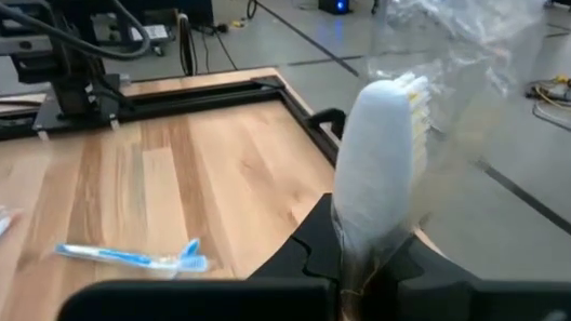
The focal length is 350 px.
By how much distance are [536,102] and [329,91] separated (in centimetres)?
170.3

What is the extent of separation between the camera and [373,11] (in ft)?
16.26

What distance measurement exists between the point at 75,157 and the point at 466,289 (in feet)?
2.06

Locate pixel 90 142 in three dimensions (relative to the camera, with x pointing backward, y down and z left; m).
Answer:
(-0.596, -0.031, 0.319)

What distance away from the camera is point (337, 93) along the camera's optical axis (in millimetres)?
2777

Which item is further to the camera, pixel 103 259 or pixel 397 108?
pixel 103 259

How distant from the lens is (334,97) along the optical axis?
2.71 metres

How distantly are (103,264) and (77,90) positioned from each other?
33.6 cm

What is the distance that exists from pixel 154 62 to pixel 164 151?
2.91 m

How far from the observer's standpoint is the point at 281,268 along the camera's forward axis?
6.3 cm

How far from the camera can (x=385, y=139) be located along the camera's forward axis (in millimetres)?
70

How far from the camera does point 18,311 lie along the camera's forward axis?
35.6 centimetres

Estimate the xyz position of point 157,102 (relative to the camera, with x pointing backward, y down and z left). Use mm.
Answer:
(-691, -114, 246)

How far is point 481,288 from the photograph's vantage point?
35 millimetres

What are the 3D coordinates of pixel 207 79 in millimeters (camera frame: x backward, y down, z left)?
(-781, -180, 171)

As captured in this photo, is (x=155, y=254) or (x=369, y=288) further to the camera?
(x=155, y=254)

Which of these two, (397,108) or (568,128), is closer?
(397,108)

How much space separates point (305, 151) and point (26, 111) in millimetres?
492

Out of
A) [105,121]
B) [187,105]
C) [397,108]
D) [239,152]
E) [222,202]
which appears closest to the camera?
[397,108]

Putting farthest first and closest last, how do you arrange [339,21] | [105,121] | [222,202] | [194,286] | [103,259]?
1. [339,21]
2. [105,121]
3. [222,202]
4. [103,259]
5. [194,286]

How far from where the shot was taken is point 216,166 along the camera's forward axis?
0.54 metres

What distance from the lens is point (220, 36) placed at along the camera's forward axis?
12.804 ft

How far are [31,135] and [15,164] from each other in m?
0.08
